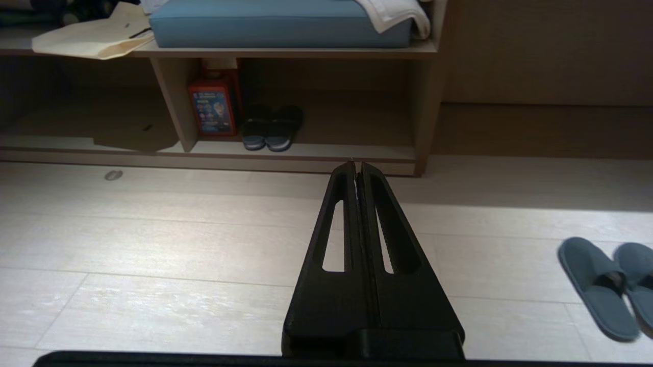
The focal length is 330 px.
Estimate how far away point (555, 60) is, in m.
1.340
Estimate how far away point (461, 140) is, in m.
1.282
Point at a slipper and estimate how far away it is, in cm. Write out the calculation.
Position in the image: (595, 273)
Opposite edges: (582, 300), (624, 274)
Apparent size = sqrt((624 - 582)^2 + (300 - 274)^2) = 49 px
Real size: about 11.0 cm
Distance = focal length * real size / apparent size = 330 * 11.0 / 49 = 74.1 cm
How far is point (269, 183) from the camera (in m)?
1.133
